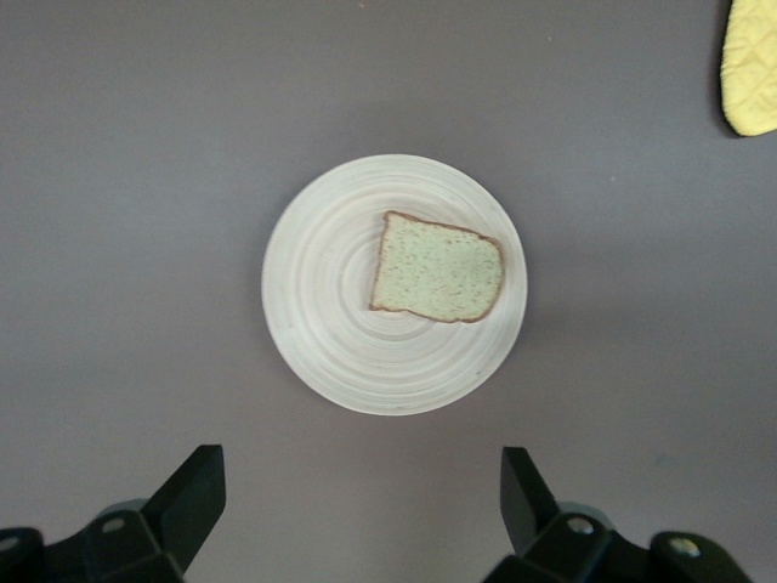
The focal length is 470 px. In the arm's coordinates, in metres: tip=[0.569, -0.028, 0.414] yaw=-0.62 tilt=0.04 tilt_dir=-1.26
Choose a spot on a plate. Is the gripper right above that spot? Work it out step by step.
Plate: at (379, 363)
Where the gripper would land: (374, 311)
Error right in the picture: about 0.005 m
Error up in the picture: about -0.063 m
Picture right, in the arm's axes = (cos(yaw), sin(yaw)) = (cos(-0.62), sin(-0.62)) = (0.814, -0.581)
Picture up, in the arm's axes = (-sin(yaw), cos(yaw)) = (0.581, 0.814)
Move = error right * picture right + error up * picture up = 0.005 * (0.814, -0.581) + (-0.063) * (0.581, 0.814) = (-0.033, -0.054) m
New position = tip + move = (0.569, -0.028) + (-0.033, -0.054) = (0.536, -0.082) m
Distance to move = sqrt((-0.033)^2 + (-0.054)^2) = 0.063 m
Lined up (within 0.02 m)? 0.063 >= 0.02, so no
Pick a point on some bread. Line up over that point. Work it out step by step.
Bread: at (441, 272)
Where the gripper would land: (374, 311)
Error right in the picture: about 0.078 m
Error up in the picture: about 0.048 m
Picture right, in the arm's axes = (cos(yaw), sin(yaw)) = (cos(-0.62), sin(-0.62)) = (0.814, -0.581)
Picture up, in the arm's axes = (-sin(yaw), cos(yaw)) = (0.581, 0.814)
Move = error right * picture right + error up * picture up = 0.078 * (0.814, -0.581) + 0.048 * (0.581, 0.814) = (0.091, -0.006) m
New position = tip + move = (0.569, -0.028) + (0.091, -0.006) = (0.660, -0.034) m
Distance to move = sqrt(0.091^2 + (-0.006)^2) = 0.091 m
Lined up to begin with (within 0.02 m)? 0.091 >= 0.02, so no
